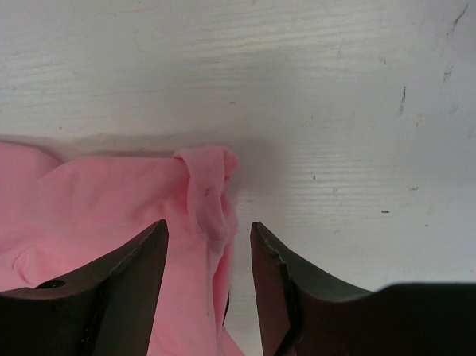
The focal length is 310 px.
Input: Left or right of the claw is the pink cloth near (44, 216)?
Output: left
Input: How far is the pink cloth near (44, 216) in front of your fingers, counting only the direction they point (cm)? Number only.
Output: 4.7
